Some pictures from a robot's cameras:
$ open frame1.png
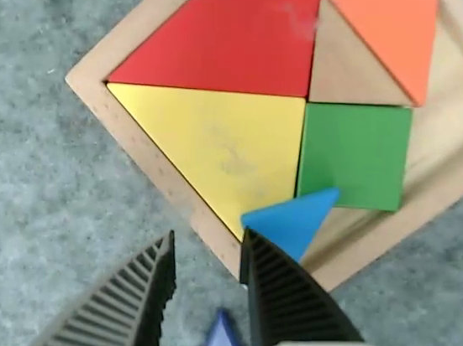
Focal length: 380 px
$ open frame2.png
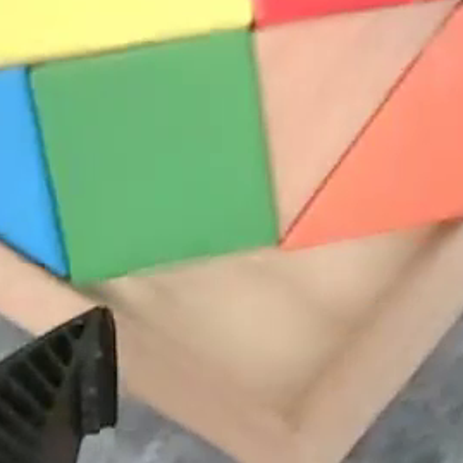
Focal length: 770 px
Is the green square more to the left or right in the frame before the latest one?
right

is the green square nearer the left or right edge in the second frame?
left

